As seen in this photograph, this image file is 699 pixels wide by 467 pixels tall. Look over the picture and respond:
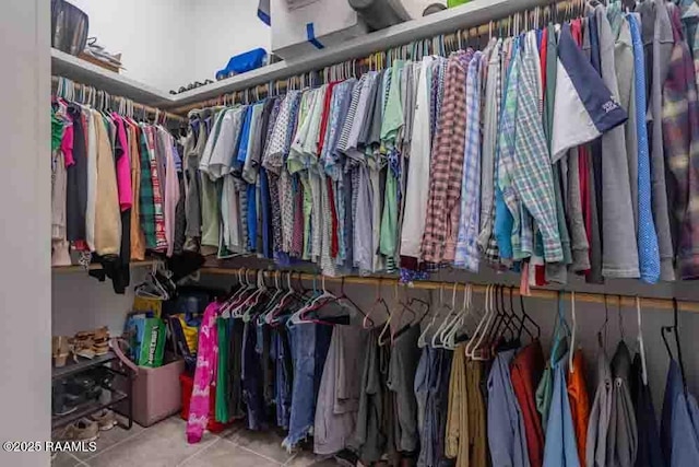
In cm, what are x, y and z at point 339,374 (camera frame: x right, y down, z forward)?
(-5, 62, 157)

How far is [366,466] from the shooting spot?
154cm

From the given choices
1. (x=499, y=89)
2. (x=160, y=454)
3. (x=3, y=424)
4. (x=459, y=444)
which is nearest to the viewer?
(x=3, y=424)

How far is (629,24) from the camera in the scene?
37.9 inches

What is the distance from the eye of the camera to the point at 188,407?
203 cm

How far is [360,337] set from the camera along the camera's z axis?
65.2 inches

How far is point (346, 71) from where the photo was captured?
1.58 meters

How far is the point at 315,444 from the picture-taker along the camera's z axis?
1563 millimetres

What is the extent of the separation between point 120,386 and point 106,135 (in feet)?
4.63

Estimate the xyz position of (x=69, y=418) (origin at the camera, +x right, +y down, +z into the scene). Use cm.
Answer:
(-127, 84, 162)

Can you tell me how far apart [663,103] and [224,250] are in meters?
1.67

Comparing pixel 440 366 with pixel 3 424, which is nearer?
pixel 3 424

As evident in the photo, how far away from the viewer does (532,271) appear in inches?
39.4

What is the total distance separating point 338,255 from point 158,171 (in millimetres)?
1070

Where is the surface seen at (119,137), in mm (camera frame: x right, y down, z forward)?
(-1075, -449, 1662)

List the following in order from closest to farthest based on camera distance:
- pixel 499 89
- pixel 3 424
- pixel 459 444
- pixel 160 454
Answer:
1. pixel 3 424
2. pixel 499 89
3. pixel 459 444
4. pixel 160 454

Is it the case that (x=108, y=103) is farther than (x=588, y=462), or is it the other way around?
(x=108, y=103)

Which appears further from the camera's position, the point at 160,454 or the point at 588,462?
the point at 160,454

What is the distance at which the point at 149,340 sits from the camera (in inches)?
82.0

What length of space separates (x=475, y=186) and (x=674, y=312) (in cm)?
80

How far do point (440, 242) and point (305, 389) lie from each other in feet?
3.28

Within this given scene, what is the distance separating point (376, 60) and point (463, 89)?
53 centimetres

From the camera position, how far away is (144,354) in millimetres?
2051
